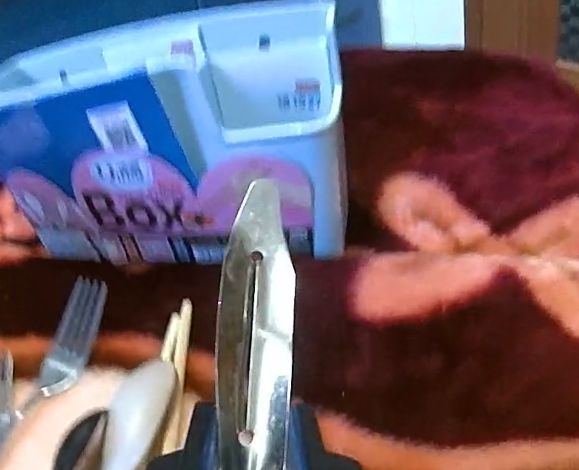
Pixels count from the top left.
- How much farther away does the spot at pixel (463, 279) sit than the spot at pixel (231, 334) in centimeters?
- About 7.3cm.
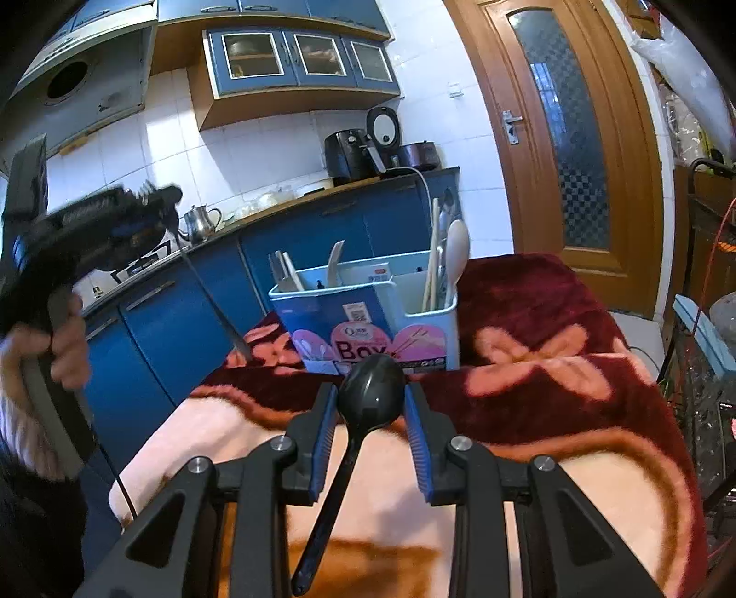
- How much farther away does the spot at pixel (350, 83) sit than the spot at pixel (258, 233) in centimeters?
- About 30.0cm.
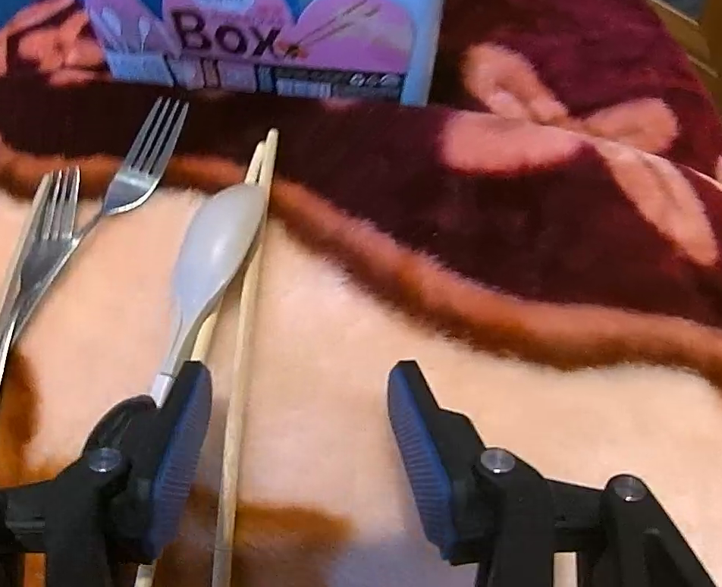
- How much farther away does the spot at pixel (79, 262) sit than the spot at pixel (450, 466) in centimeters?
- About 7.7cm.
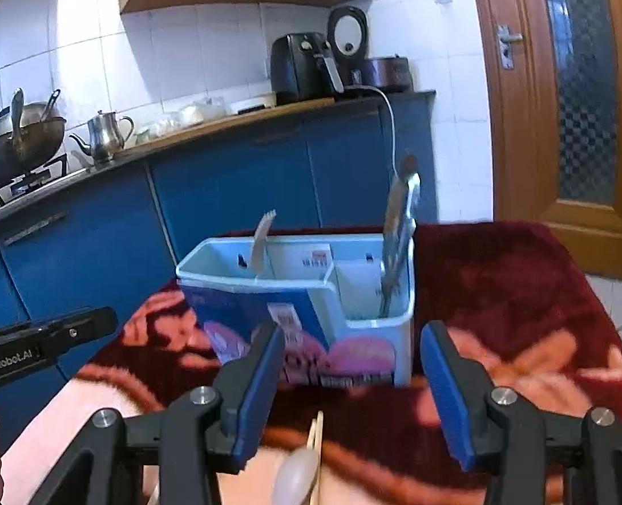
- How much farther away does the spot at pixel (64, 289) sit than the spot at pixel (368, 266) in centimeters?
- About 32.7cm.
